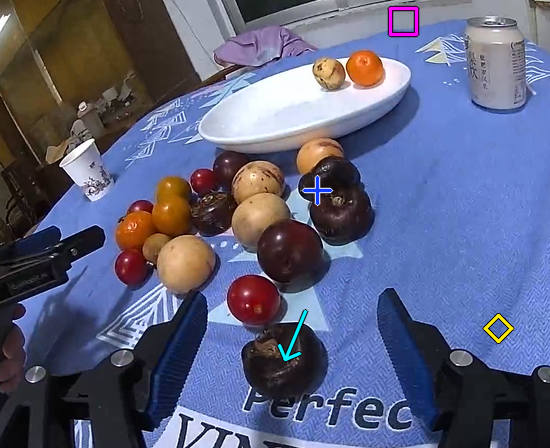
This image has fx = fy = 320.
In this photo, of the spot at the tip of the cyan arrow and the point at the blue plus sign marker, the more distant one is the point at the blue plus sign marker.
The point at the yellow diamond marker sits 12.3 cm from the camera.
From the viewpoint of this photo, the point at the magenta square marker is 110.1 cm away.
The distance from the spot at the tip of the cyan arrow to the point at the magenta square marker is 144.2 cm.
